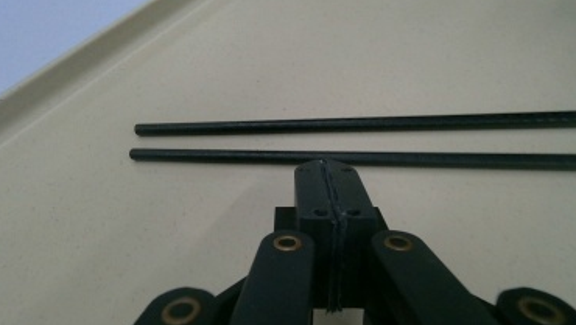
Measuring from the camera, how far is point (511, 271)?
0.358 ft

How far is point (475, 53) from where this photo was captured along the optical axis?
157 millimetres

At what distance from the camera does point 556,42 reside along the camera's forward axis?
16.0cm

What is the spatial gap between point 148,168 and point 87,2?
11.9cm

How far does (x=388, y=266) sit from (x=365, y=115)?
3.50 inches

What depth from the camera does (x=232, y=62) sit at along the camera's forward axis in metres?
0.16

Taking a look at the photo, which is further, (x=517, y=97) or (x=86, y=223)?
(x=517, y=97)

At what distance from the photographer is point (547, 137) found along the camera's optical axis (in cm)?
13.4

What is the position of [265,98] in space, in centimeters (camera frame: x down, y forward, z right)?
(-2.7, 14.5, -1.0)

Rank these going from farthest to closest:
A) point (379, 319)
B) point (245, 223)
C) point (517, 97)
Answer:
point (517, 97)
point (245, 223)
point (379, 319)

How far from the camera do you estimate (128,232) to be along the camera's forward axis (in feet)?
0.38

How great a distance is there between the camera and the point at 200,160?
0.13m

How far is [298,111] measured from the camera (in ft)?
0.47

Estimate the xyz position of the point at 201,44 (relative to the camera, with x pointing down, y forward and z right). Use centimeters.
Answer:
(-5.7, 16.3, -4.1)

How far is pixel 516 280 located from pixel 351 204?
0.242ft

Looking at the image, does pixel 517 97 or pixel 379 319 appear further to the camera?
pixel 517 97

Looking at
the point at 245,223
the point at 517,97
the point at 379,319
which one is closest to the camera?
the point at 379,319

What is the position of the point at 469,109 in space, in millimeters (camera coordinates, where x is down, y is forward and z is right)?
(-22, 141, 76)

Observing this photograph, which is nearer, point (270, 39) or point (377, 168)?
point (377, 168)

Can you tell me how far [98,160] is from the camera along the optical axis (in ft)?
0.43

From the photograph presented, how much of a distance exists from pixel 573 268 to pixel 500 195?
0.03 meters

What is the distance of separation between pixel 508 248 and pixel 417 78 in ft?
0.26

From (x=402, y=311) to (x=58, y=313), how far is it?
106mm
